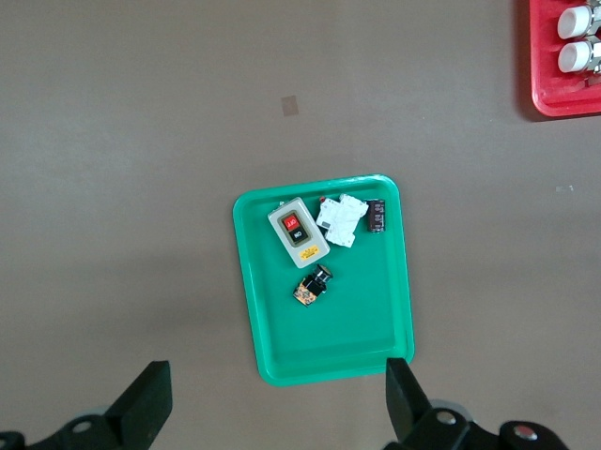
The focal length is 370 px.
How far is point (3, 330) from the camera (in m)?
0.62
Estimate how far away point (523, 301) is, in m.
0.63
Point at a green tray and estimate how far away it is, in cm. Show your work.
Position in the image: (343, 337)
Edge pixels: (313, 182), (340, 377)
Size in pixels = √((340 − 313)² + (377 − 182)²) = 197 px
Real size ≈ 32.9 cm
Depth = focal length × real size / size in pixels = 370 × 32.9 / 197 = 61.8 cm
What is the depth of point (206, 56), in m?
0.56
